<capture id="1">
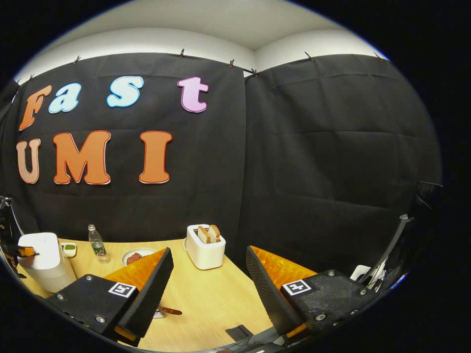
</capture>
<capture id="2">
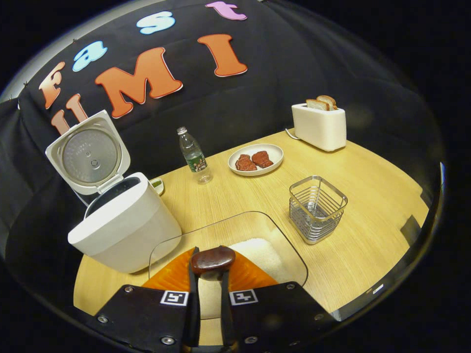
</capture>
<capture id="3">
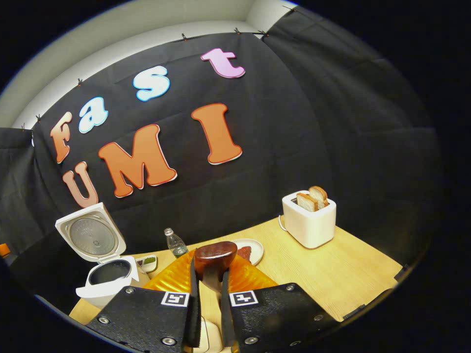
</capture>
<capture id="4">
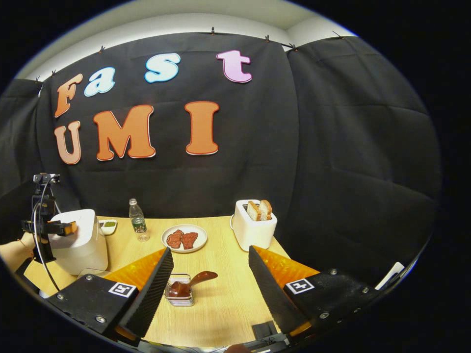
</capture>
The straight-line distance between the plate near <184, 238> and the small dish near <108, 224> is 46.3 cm.
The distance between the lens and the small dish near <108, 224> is 60.1 cm.
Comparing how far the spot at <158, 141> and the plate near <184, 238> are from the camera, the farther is the spot at <158, 141>.
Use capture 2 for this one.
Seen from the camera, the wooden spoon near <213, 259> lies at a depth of 9.8 cm.
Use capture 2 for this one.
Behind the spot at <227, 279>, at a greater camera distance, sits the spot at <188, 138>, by 38.4 cm.
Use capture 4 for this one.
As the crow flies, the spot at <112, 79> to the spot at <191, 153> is 69.1 cm.
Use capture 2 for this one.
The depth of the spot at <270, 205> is 37.6 cm.
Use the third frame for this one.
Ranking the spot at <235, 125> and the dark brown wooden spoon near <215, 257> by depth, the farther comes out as the spot at <235, 125>.
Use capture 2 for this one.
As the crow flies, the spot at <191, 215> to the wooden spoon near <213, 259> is 34.4 cm.
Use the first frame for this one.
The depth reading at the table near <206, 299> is 37.5 cm.
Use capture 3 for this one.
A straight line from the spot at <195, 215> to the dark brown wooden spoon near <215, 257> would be 67.5 cm long.
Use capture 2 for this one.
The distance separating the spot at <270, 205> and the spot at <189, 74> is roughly 65.6 cm.
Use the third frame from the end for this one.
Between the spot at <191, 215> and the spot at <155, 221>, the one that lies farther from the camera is the spot at <191, 215>.
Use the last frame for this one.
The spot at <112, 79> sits 49.3 cm from the camera.
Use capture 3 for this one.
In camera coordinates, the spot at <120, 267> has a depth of 35.7 cm.
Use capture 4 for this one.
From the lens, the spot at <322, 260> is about 67.0 cm away.
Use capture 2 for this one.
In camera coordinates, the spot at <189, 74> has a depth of 52.5 cm.
